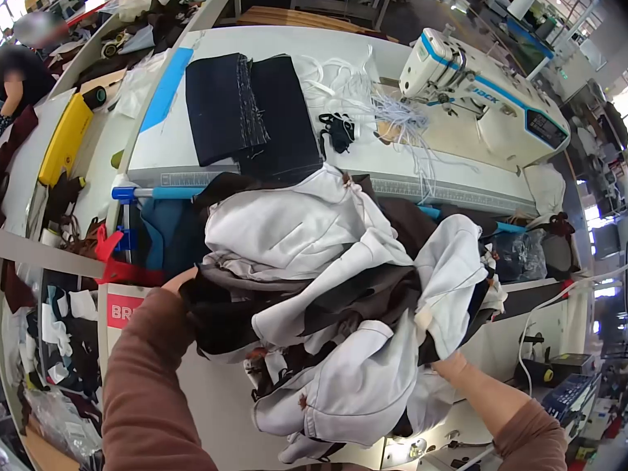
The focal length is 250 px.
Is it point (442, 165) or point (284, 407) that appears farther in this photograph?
point (442, 165)

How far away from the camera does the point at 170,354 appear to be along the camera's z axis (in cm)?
22.5

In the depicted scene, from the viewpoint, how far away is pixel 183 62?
0.467 metres

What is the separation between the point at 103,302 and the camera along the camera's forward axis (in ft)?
1.069

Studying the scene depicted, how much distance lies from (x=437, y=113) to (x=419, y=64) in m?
0.213

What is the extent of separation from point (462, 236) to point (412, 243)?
0.095 meters

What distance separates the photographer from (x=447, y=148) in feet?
1.659

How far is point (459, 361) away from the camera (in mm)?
273

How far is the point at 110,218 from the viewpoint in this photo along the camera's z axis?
36.5cm

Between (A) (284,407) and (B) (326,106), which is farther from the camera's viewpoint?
(B) (326,106)

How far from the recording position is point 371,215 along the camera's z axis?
289 mm

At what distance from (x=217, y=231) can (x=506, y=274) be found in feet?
2.291

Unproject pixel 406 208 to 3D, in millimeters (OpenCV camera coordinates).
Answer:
(153, -46, 400)

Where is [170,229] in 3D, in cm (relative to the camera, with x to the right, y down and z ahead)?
(-32.6, -1.6, 51.0)

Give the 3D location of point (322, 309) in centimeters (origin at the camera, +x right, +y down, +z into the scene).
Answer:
(0.8, 7.2, 23.9)

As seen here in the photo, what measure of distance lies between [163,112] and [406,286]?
0.564 meters

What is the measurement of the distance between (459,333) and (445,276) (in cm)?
6.2

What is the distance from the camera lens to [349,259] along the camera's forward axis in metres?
0.248

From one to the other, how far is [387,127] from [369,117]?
0.044 meters

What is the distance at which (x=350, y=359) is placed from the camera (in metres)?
0.192
